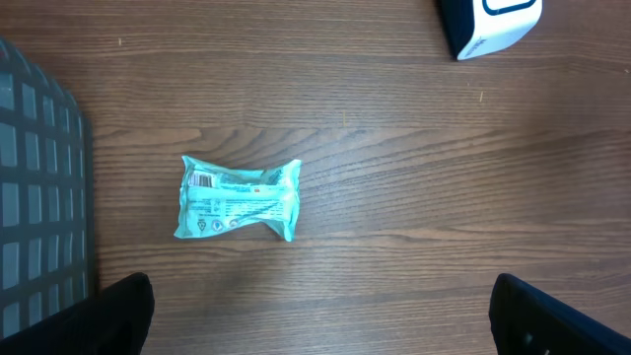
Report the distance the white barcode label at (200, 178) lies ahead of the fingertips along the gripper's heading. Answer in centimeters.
21.7 centimeters.

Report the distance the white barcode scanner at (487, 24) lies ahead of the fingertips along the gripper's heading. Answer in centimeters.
31.6 centimeters.

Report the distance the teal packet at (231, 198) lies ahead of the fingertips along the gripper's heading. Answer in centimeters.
20.7 centimeters.

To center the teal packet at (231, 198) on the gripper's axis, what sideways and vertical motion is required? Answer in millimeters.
Left by 86 millimeters; down by 86 millimeters.

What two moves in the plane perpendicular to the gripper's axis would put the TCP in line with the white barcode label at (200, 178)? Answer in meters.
Left by 0.117 meters; down by 0.070 meters.

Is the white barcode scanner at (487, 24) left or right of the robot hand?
Right.

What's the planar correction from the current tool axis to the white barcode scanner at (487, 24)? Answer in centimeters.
Right by 18.6 centimeters; up by 7.1 centimeters.

